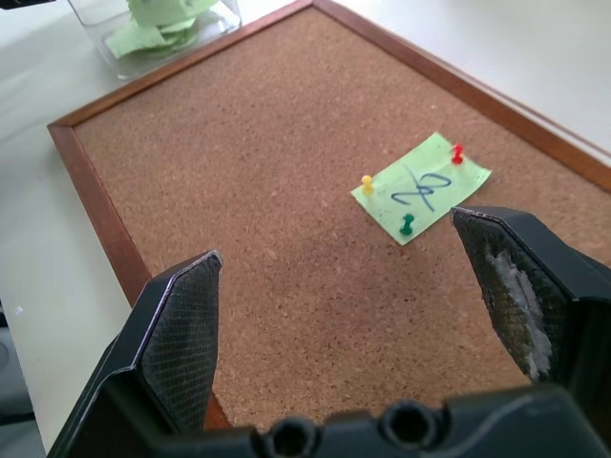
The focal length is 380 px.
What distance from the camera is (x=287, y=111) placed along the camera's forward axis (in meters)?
0.301

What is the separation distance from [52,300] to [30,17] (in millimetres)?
368

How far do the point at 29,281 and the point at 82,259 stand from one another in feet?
0.118

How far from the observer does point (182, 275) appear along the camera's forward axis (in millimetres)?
80

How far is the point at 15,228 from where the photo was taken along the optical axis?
0.265 meters

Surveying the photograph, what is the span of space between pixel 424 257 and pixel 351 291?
0.050m

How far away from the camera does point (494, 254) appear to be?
80 mm

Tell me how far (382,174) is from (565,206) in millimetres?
118

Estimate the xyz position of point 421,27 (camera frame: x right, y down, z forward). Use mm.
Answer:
(103, -175, 325)

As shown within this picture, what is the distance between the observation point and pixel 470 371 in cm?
19.6

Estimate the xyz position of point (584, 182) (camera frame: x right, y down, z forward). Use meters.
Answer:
(0.187, -0.030, 0.248)

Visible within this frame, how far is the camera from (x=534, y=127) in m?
0.267

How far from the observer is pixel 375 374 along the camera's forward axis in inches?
7.77

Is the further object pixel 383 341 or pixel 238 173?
pixel 238 173

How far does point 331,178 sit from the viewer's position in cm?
26.4

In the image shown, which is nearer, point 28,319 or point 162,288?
point 162,288

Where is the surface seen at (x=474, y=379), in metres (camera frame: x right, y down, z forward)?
(0.089, 0.078, 0.194)

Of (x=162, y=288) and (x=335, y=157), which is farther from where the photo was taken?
(x=335, y=157)

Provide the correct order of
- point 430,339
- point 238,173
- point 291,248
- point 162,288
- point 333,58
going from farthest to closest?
1. point 333,58
2. point 238,173
3. point 291,248
4. point 430,339
5. point 162,288

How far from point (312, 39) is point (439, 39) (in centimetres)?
11.1

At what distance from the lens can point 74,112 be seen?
1.020 ft

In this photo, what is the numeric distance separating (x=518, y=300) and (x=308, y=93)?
272 millimetres

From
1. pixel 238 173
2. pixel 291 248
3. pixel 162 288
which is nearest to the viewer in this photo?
pixel 162 288
